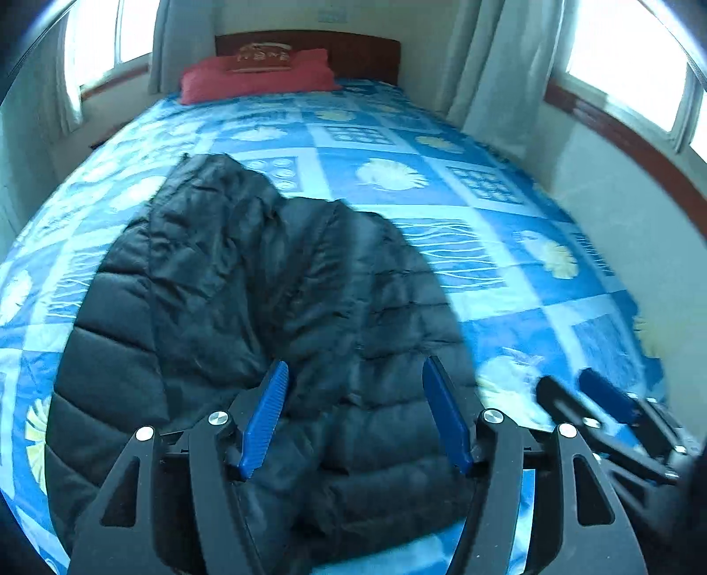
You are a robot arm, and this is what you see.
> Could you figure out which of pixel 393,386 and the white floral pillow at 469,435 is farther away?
No white floral pillow in this image.
> What's the range from the camera to pixel 363,452?
Approximately 146 millimeters.
> Locate a red pillow with one point.
260,80
> How far does pixel 389,146 lie from the point of view of this shot?
Approximately 574 millimeters.
